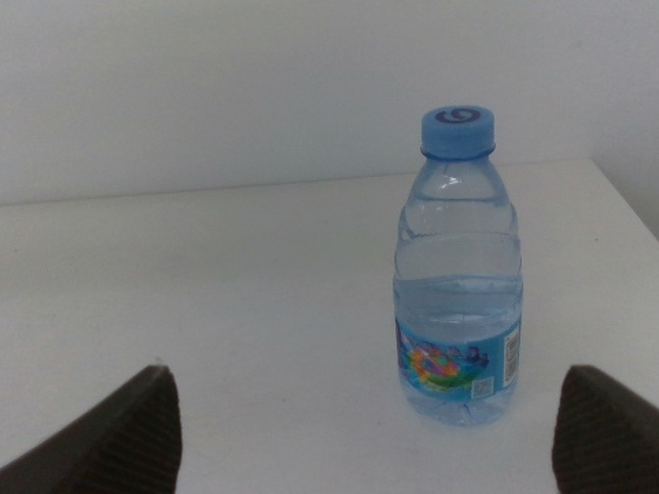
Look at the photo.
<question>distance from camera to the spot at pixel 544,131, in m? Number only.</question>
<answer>0.607</answer>
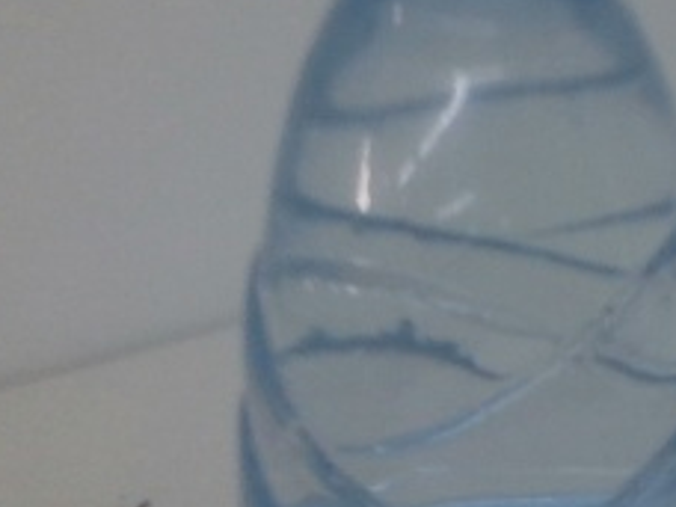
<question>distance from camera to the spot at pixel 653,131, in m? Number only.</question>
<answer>0.395</answer>
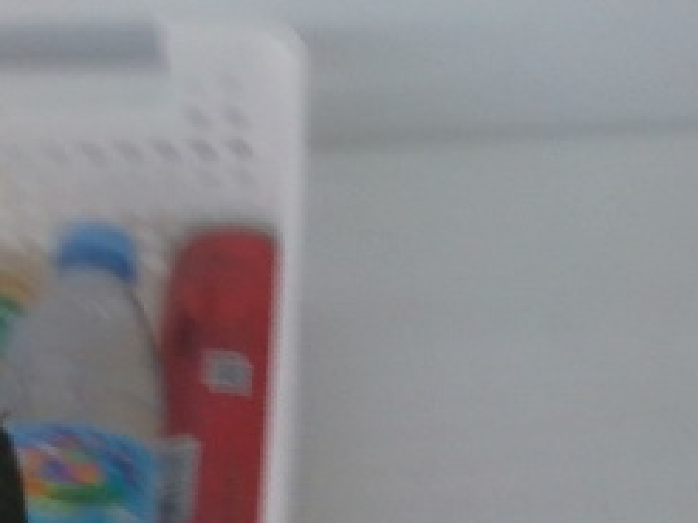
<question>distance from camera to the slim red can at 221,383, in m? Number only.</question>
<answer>0.482</answer>
